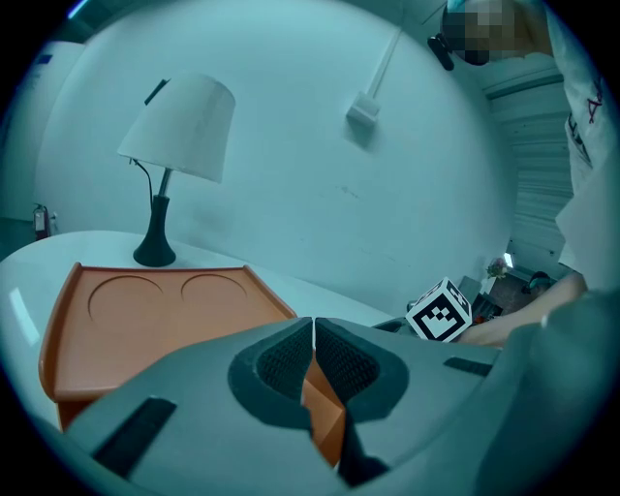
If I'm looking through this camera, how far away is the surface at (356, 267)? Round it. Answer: 50 cm
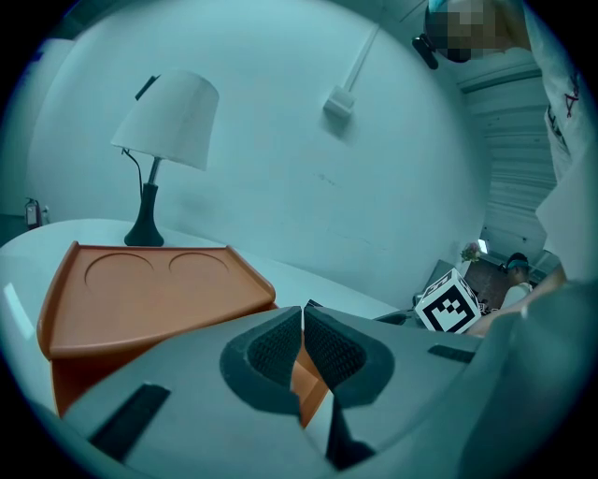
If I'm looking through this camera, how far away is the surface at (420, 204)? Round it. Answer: 56 cm
